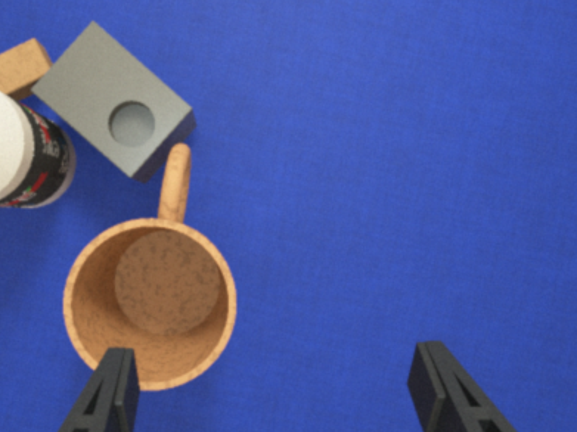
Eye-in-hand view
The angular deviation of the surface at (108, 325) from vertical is 4 deg.
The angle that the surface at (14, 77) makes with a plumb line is 90 deg.
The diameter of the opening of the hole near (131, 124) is 25 millimetres.
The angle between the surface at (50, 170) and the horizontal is 90 deg.
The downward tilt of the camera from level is 83 deg.
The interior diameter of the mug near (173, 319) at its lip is 74 millimetres.
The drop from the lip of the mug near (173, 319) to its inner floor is 82 millimetres.
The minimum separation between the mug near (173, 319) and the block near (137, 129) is 5 millimetres.
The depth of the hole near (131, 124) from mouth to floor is 11 millimetres.
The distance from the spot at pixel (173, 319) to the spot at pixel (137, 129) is 120 millimetres.
